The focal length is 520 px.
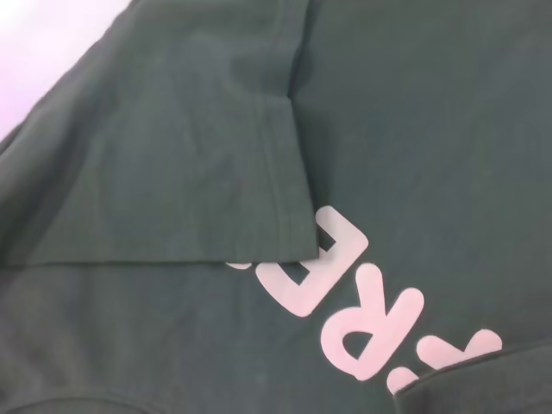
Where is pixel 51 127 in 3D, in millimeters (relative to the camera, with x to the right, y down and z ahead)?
(-133, -48, 306)

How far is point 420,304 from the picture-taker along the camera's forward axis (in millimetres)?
243

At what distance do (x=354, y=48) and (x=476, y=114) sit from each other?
0.264ft

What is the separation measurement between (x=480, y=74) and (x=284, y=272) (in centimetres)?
15.2

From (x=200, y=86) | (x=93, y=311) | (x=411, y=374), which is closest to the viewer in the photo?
(x=411, y=374)

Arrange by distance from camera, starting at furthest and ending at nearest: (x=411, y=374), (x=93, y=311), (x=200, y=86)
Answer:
(x=200, y=86), (x=93, y=311), (x=411, y=374)

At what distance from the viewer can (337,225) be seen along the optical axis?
26.6 centimetres

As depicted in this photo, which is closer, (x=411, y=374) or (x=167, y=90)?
(x=411, y=374)

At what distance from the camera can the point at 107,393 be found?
251 millimetres

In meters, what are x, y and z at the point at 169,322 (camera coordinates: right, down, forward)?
(-0.055, 0.056, 0.261)

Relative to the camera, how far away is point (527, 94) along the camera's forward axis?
0.911 feet

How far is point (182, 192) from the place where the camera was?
11.36 inches

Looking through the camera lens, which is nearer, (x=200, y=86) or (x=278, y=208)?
(x=278, y=208)

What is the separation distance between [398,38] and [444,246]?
0.425ft

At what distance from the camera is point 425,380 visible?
23.0cm

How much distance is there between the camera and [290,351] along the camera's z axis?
0.245 metres

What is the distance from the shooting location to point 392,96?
29.2 centimetres

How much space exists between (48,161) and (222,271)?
12.6 centimetres

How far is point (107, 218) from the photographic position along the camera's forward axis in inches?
11.41

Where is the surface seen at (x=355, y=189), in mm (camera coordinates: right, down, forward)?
(39, -10, 273)

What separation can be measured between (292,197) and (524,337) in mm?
125

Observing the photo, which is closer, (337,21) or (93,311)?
(93,311)

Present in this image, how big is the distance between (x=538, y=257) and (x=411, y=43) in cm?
13.9
